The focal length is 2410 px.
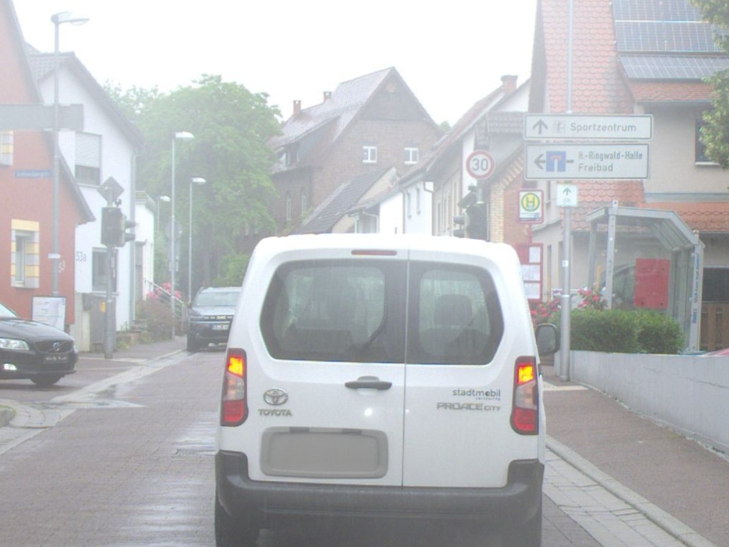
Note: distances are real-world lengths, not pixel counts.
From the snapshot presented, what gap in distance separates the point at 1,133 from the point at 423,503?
37811 millimetres

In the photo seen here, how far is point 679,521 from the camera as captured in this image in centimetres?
1577

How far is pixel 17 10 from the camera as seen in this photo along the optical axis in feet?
162

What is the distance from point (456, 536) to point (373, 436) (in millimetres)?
652

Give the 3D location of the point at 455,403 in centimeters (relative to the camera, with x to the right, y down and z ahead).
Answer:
(47, 66, 1228)

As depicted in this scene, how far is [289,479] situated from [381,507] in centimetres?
50

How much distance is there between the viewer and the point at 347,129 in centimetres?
1214

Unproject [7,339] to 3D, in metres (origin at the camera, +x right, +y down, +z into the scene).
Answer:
(-4.94, 0.91, 33.31)

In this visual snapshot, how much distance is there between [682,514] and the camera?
639 inches

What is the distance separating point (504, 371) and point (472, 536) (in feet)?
2.78

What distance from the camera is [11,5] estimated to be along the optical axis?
49257mm

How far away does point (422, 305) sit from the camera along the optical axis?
40.2 ft

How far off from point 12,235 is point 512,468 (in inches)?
1484

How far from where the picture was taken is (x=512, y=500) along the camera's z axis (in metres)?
12.4

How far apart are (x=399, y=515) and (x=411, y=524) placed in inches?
3.1

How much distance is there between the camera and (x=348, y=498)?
40.4ft

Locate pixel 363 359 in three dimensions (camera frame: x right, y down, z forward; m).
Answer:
(0.00, 0.44, 12.33)

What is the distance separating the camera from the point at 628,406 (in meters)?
27.0
